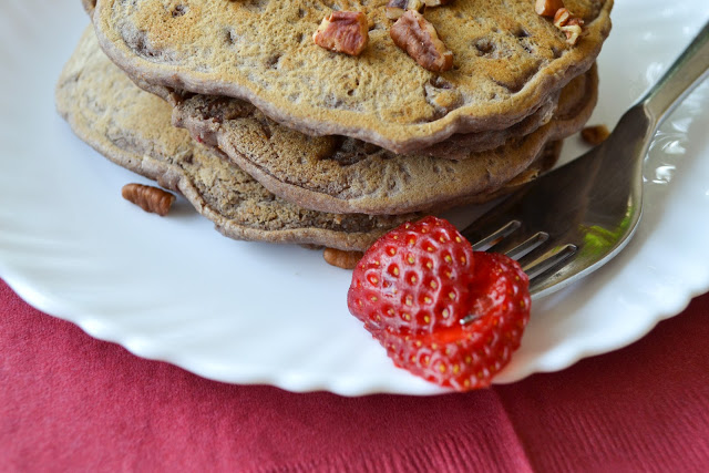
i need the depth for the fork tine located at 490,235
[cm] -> around 25.1cm
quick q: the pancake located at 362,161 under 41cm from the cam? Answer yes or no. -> yes
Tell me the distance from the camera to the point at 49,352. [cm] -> around 23.4cm
